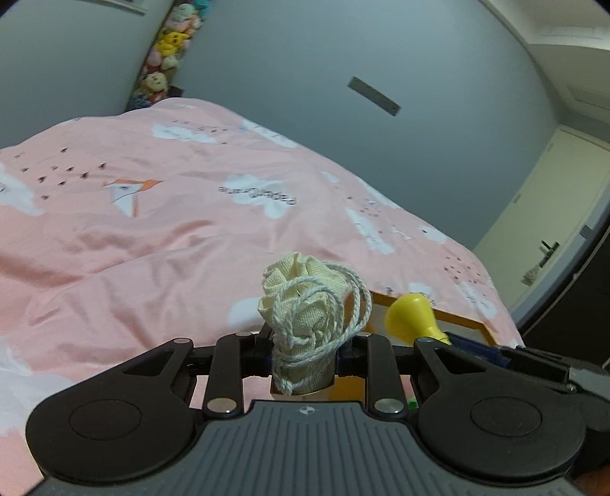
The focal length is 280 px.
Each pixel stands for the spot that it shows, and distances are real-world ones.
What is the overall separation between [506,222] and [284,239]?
8.411 ft

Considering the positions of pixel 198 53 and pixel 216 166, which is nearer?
pixel 216 166

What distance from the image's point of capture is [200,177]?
22.16 inches

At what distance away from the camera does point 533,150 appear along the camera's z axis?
6.350 feet

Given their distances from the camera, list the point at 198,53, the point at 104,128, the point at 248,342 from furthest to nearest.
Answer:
the point at 198,53 > the point at 104,128 > the point at 248,342

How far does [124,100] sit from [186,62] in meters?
0.527

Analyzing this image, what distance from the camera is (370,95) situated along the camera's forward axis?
1818 millimetres

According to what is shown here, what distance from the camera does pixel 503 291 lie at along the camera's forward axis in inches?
78.50

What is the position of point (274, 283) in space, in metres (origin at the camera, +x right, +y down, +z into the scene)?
(-0.012, 0.011, 0.108)

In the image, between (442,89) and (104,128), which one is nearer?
(104,128)

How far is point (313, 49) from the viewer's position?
1620 mm

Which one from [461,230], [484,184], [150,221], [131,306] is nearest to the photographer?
[131,306]

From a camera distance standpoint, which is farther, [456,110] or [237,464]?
[456,110]

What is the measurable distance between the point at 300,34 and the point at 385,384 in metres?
2.169

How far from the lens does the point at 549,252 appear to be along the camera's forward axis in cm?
166.3

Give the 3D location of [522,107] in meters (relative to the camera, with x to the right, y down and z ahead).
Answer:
(1.932, -1.328, 1.734)

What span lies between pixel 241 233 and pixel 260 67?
5.857 feet

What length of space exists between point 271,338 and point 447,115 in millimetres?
2378

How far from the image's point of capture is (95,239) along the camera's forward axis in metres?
0.280

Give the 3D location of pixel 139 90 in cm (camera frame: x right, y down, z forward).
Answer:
(-118.9, -117.6, 151.8)

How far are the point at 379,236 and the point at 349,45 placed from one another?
5.300 feet

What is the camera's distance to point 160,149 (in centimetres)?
53.4

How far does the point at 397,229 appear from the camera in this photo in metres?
1.077
